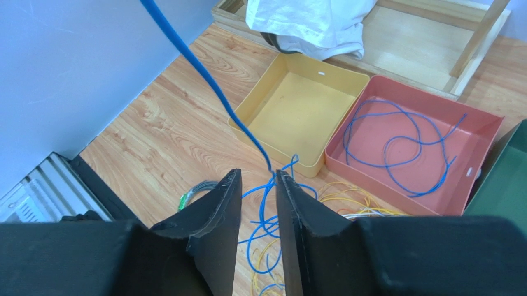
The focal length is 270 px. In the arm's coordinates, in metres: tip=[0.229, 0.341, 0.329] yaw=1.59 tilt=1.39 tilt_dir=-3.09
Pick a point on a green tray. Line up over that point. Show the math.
Green tray: pixel (500, 186)
Where the gripper would land: (301, 252)
Offset right in the picture ≈ 0.308 m
Offset up in the picture ≈ 0.084 m
Picture right, in the arm's axes = (cos(yaw), sin(yaw)) = (cos(1.59), sin(1.59)) = (-0.019, 1.000)
Picture up, in the arm's axes = (-sin(yaw), cos(yaw)) = (-1.000, -0.019)
Move = offset right × picture right + offset up × picture up = 0.308 × (-0.019, 1.000) + 0.084 × (-1.000, -0.019) = (-0.090, 0.306) m
Goal = tip + move = (0.229, 0.341) + (-0.090, 0.306) = (0.139, 0.647) m
Distance to move = √((-0.090)² + 0.306²) = 0.319 m
Lined up to begin with (within 0.02 m)? 0.319 ≥ 0.02, so no
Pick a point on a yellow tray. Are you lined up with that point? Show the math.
Yellow tray: pixel (291, 111)
Where the gripper would land: (301, 252)
Offset right in the picture ≈ 0.002 m
Offset up in the picture ≈ 0.265 m
Picture right, in the arm's axes = (cos(yaw), sin(yaw)) = (cos(1.59), sin(1.59)) = (-0.019, 1.000)
Picture up, in the arm's axes = (-sin(yaw), cos(yaw)) = (-1.000, -0.019)
Move = offset right × picture right + offset up × picture up = 0.002 × (-0.019, 1.000) + 0.265 × (-1.000, -0.019) = (-0.265, -0.003) m
Goal = tip + move = (0.229, 0.341) + (-0.265, -0.003) = (-0.036, 0.338) m
Distance to move = √((-0.265)² + (-0.003)²) = 0.265 m
Lined up (within 0.02 m)? 0.265 ≥ 0.02, so no
